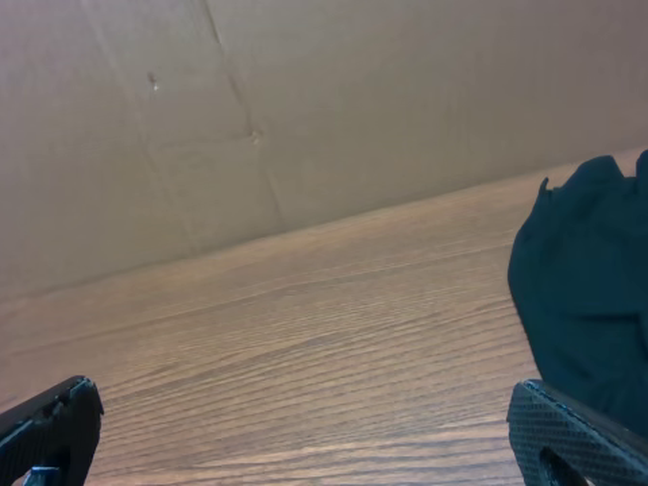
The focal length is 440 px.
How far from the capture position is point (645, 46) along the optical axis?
559 mm

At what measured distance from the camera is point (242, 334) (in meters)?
0.449

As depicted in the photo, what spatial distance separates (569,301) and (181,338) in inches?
14.83

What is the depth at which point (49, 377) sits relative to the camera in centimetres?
47.1

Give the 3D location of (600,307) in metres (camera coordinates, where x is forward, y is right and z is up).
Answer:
(0.351, 0.216, -0.050)

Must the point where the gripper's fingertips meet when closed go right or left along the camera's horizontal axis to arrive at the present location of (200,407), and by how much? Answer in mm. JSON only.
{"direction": "left", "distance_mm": 101}

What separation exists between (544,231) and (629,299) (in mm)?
120

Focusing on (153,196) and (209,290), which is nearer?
(209,290)

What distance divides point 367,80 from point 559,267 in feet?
1.073

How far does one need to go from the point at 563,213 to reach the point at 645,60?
0.900ft

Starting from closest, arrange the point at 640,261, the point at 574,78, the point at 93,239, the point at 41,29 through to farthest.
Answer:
the point at 640,261, the point at 41,29, the point at 574,78, the point at 93,239

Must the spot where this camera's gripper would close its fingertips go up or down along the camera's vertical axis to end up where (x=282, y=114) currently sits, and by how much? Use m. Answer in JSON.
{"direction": "up", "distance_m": 0.208}

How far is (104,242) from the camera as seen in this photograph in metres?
0.663

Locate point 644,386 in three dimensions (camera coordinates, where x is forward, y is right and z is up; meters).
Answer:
(0.283, 0.202, -0.091)

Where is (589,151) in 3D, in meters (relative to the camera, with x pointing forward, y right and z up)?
(0.617, 0.365, 0.126)

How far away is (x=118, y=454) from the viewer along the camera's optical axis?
0.345m

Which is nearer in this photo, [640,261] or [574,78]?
[640,261]

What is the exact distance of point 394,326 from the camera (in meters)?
0.398

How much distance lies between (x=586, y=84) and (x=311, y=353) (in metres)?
0.499

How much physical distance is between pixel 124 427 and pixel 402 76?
1.659ft

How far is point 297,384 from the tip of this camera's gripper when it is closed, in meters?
0.283

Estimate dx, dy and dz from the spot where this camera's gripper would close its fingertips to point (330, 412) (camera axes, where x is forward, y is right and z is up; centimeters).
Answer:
(23.6, 0.9, -9.3)

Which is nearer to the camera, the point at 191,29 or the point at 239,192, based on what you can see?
the point at 191,29

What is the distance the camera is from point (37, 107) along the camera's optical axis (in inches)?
22.41

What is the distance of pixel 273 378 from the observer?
37.9cm

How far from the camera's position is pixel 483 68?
22.30 inches

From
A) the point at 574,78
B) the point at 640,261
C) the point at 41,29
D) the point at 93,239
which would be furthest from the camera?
the point at 93,239
